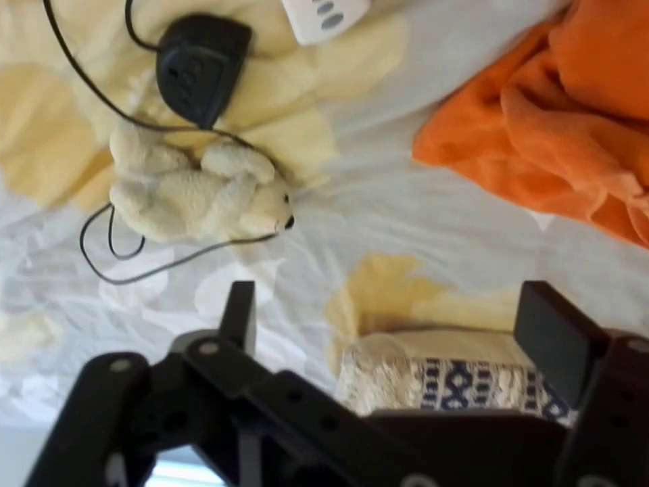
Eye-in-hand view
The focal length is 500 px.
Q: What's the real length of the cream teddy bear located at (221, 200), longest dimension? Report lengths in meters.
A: roughly 0.177 meters
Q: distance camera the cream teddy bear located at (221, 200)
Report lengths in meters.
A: roughly 0.482 meters
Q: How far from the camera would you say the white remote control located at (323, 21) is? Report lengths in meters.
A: roughly 0.355 meters
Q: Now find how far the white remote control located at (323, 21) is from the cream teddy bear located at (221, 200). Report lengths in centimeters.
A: roughly 19.4 centimeters
